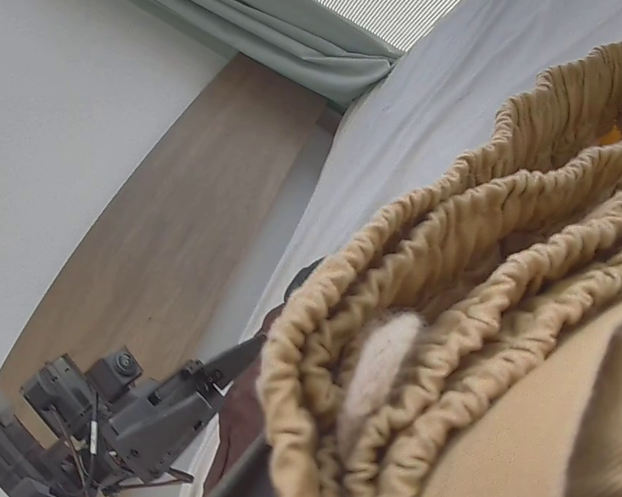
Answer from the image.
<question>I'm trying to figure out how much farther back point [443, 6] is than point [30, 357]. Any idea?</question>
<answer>My estimate is 21.6 cm.</answer>
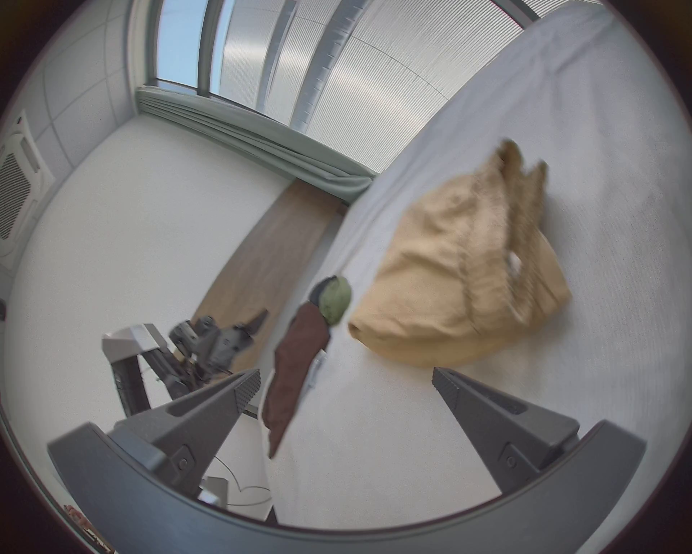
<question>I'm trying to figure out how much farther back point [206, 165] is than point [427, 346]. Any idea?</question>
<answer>My estimate is 90.8 cm.</answer>
